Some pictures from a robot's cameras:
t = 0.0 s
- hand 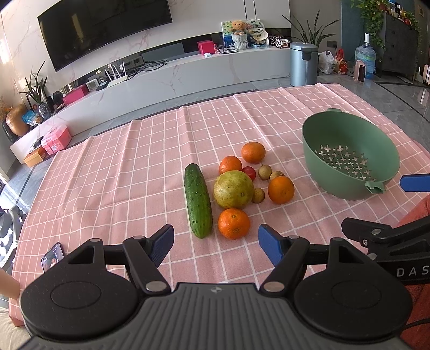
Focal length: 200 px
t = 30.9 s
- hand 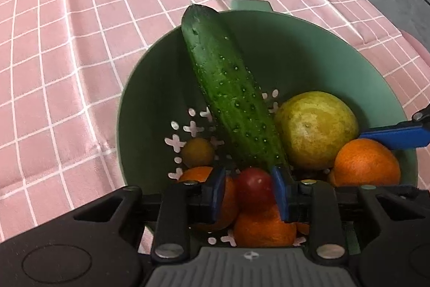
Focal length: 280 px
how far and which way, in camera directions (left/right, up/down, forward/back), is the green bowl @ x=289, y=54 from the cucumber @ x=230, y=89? 4.5 centimetres to the right, 3.3 centimetres up, 6.2 centimetres forward
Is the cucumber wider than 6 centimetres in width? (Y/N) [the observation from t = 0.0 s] N
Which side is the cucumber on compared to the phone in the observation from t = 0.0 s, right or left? right
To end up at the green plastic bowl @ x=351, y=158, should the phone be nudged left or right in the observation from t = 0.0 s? right
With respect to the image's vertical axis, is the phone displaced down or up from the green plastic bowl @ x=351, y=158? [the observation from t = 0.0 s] down
